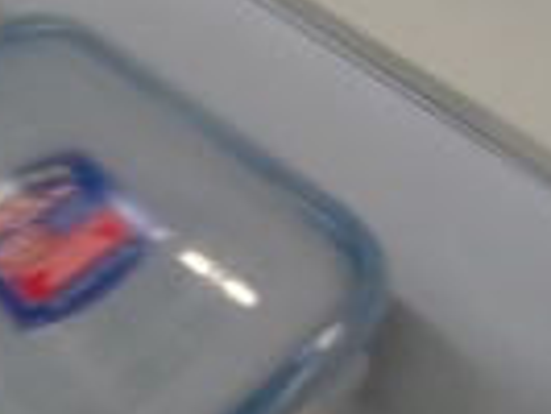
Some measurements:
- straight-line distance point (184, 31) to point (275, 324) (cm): 15
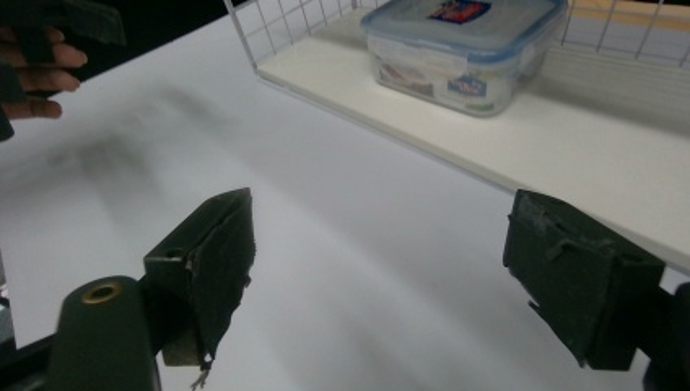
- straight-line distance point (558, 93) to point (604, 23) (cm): 12
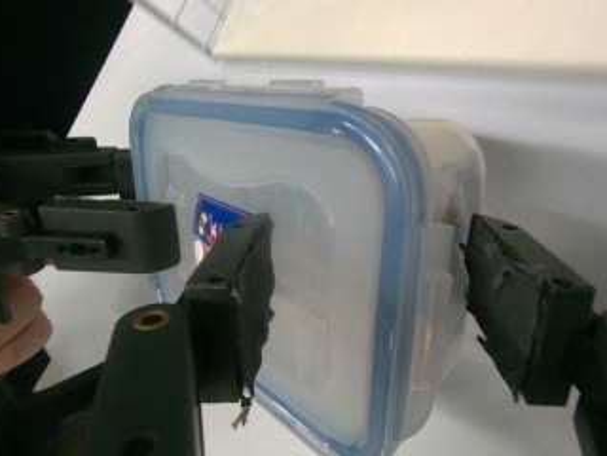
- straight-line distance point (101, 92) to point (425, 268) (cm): 46
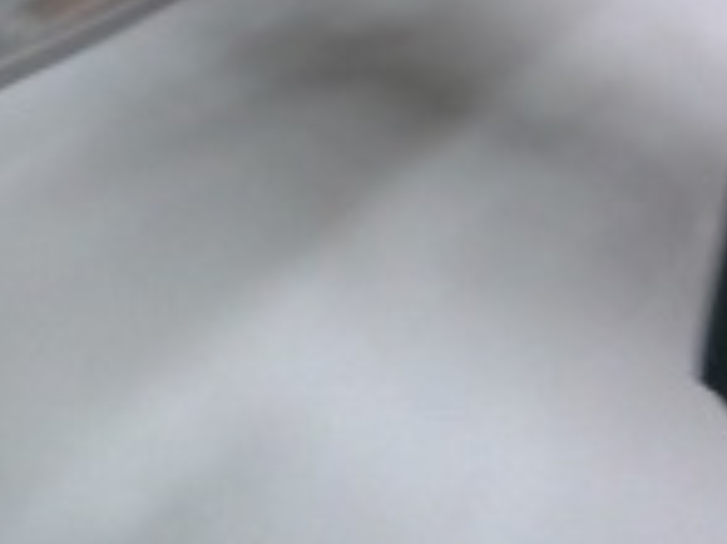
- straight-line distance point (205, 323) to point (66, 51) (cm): 7
